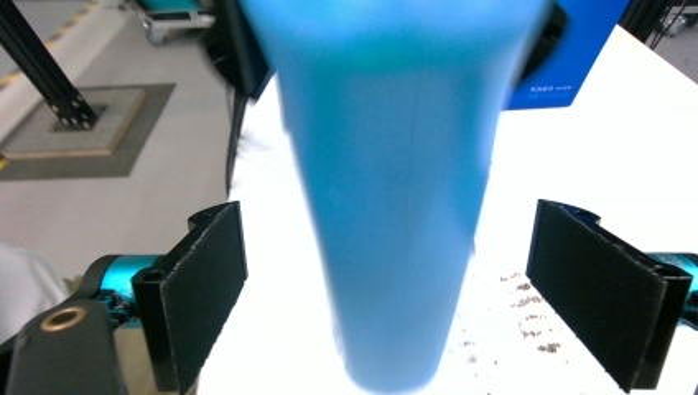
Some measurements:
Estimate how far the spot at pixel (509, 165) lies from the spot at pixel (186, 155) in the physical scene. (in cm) Measured point to point, the spot at pixel (186, 155) and the spot at pixel (509, 165) are 101 cm apart.
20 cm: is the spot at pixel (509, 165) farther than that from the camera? yep
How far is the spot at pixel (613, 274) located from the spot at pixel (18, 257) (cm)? The spot at pixel (613, 274) and the spot at pixel (18, 257) sit about 46 cm from each other.
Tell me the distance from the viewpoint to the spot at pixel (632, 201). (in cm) The spot at pixel (632, 201) is at a depth of 32 cm.
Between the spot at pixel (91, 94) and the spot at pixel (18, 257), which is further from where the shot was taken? Ranking the spot at pixel (18, 257) and the spot at pixel (91, 94) by depth, the farther comes out as the spot at pixel (91, 94).
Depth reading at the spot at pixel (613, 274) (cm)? The z-distance from the camera to the spot at pixel (613, 274) is 7 cm.
